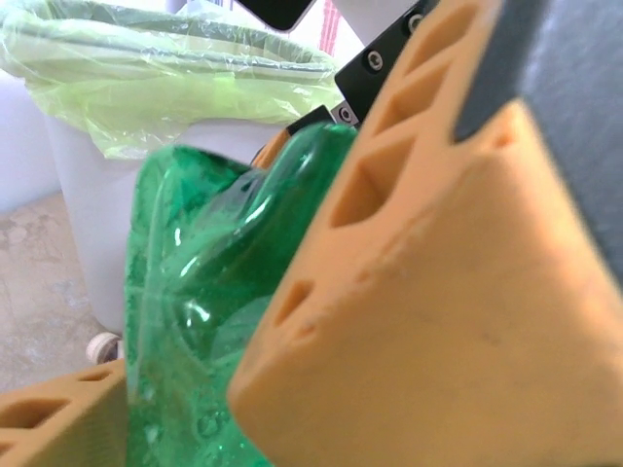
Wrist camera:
depth from camera for the spot at pixel (x=553, y=76)
Report lengths in mm.
29
Estimate depth: the spot at pixel (x=232, y=140). Report lengths in mm.
295
Let me know the depth of the spot at pixel (x=383, y=233). Report lengths in mm.
35
